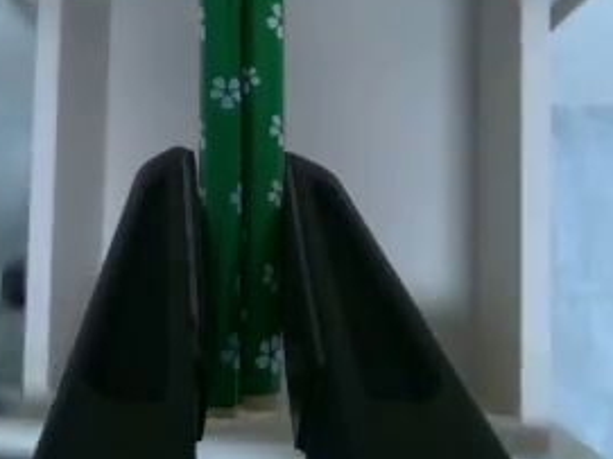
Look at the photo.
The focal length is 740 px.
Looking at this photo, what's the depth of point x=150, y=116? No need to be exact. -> 65 cm.
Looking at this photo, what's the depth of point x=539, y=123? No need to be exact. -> 53 cm.
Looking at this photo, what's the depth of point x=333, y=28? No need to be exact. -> 66 cm.
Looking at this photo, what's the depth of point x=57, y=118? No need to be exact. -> 50 cm.
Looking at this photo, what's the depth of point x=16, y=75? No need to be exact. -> 71 cm.
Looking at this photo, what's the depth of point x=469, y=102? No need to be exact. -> 67 cm.
